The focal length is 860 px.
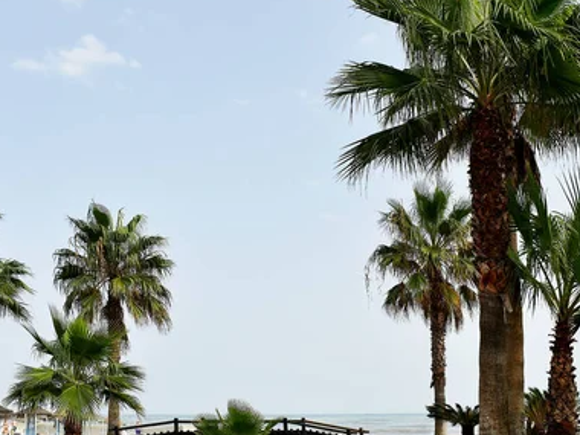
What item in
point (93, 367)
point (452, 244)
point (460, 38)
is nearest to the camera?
point (460, 38)

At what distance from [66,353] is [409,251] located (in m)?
12.7

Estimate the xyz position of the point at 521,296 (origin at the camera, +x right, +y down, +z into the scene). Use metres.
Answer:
(3.49, 1.20, 13.09)

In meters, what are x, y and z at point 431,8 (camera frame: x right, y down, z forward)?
(2.06, -3.06, 12.75)

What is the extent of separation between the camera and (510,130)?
13359mm

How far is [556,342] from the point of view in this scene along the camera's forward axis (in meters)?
12.0

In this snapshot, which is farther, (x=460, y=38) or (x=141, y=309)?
(x=141, y=309)

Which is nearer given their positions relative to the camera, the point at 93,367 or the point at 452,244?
the point at 93,367

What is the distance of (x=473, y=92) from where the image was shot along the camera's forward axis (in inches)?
518

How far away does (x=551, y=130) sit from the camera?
14682mm

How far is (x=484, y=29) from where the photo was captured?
38.6 feet

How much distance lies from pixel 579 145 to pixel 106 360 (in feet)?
38.1

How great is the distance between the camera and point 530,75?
12.5 metres

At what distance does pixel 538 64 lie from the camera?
12.4 metres

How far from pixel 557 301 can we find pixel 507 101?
3.20 meters

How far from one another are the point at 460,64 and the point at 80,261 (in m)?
22.6

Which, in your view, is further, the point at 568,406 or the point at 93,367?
the point at 93,367

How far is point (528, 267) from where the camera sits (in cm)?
1211

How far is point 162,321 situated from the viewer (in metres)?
32.5

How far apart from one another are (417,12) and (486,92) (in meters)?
1.65

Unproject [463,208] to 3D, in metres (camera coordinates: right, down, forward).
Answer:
(5.49, -0.29, 27.53)

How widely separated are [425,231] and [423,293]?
213cm

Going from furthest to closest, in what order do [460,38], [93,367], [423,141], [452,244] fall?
1. [452,244]
2. [93,367]
3. [423,141]
4. [460,38]
